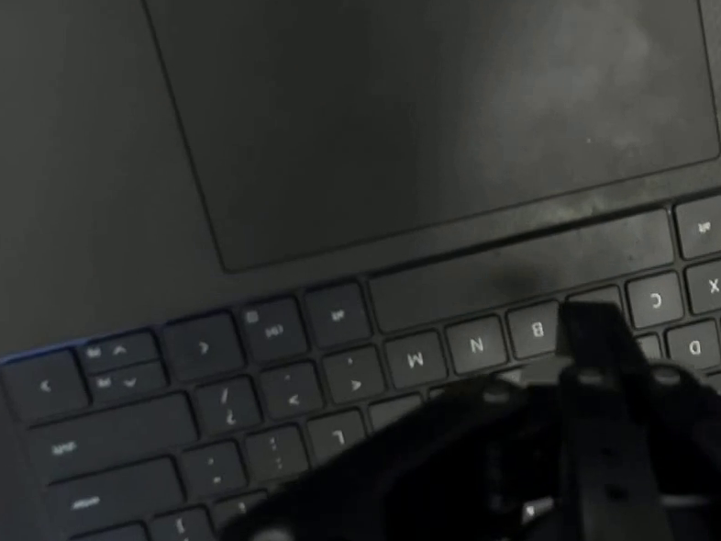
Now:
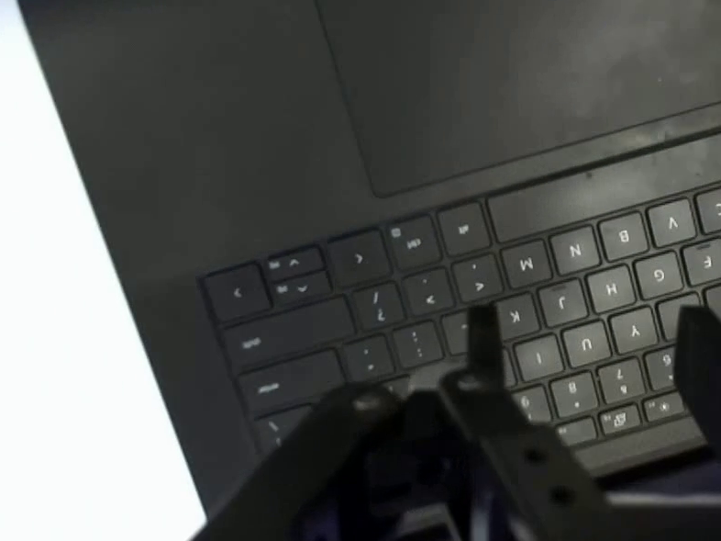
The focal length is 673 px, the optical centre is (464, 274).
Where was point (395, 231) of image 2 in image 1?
[251, 314]
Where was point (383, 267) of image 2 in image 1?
[235, 359]
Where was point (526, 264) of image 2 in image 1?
[415, 359]
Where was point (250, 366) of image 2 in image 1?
[62, 475]
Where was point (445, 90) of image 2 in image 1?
[317, 142]
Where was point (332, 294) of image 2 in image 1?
[169, 390]
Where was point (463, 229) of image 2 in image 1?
[337, 315]
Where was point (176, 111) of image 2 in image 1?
out of view
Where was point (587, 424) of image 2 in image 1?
out of view
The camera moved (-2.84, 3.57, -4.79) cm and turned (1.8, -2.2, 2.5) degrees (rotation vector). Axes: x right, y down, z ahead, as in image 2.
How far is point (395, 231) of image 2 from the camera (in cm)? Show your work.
Same point in image 1: (251, 314)
Lens distortion: small
With the camera's turn undone = (251, 314) rotated by (-1.8, 2.2, -2.5) degrees = (281, 343)
Shift in x = 281 - 395 = -114 px
Pixels from centre = 281 - 464 = -183 px
Depth = (focal length * move right - pixels from centre * move ahead) / shift = (673 * (-2.84) - (-183) * (-4.79)) / (-114) = (-1911.32 - 876.57) / (-114) = -2787.89 / (-114) = 24.5 cm
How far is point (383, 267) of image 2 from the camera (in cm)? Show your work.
Same point in image 1: (235, 359)
Lens distortion: small
With the camera's turn undone = (235, 359) rotated by (-1.8, 2.2, -2.5) degrees = (267, 389)
Shift in y = 389 - 267 = 122 px
Pixels from centre = 389 - 274 = 115 px
Depth = (focal length * move down - pixels from centre * move ahead) / shift = (673 * 3.57 - 115 * (-4.79)) / 122 = (2402.61 - (-550.85)) / 122 = 2953.46 / 122 = 24.2 cm
